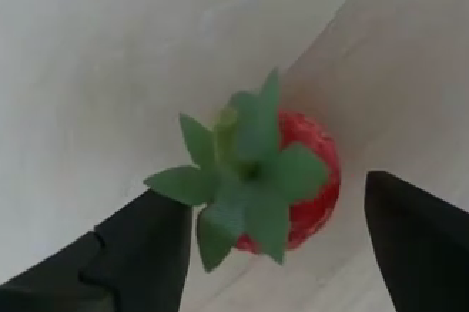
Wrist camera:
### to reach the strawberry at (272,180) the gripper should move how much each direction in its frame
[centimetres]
0.3 centimetres to the left, 0.9 centimetres up and 0.9 centimetres back from the fingertips.

